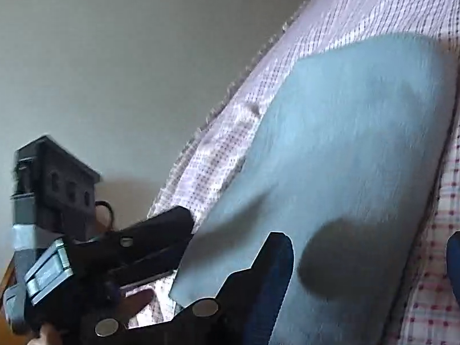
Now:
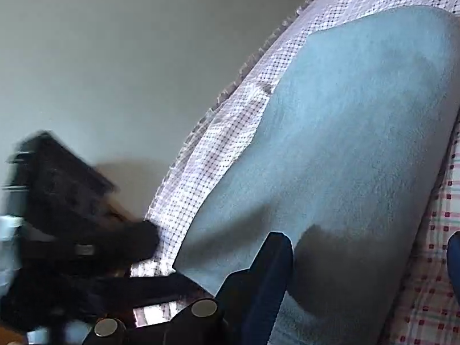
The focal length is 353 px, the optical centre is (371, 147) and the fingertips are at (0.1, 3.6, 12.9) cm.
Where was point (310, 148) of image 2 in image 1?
[299, 178]
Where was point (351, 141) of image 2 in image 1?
[339, 177]
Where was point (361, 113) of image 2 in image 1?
[348, 145]
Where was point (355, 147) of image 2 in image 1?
[343, 184]
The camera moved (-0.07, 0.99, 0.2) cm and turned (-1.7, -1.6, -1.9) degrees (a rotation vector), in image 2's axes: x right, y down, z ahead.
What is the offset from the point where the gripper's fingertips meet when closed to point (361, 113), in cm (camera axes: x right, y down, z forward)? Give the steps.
Same point in image 1: (348, 145)
Lens distortion: small
Without the rotation = (348, 145) rotated by (1.7, 1.6, 1.9) degrees = (358, 134)
Disparity in y = 134 − 113 = 21 px
Pixels from centre = 134 − 147 = -13 px
Depth = (focal length × move down − pixels from centre × move ahead) / disparity = (353 × 0.99 − (-13) × 0.2) / 21 = (349.47 − (-2.6)) / 21 = 352.07 / 21 = 16.8 cm
Right of the camera = (x − centre x) × depth / focal length = (361 − 371) × 16.8 / 353 = -0.5 cm
Down from the camera = (y − centre y) × depth / focal length = (113 − 147) × 16.8 / 353 = -1.6 cm
Offset = (right, down, depth) − fingertips = (-0.5, -1.6, 16.8) − (0.1, 3.6, 12.9) = (-0.6, -5.2, 3.9) cm
Between the fingers? no
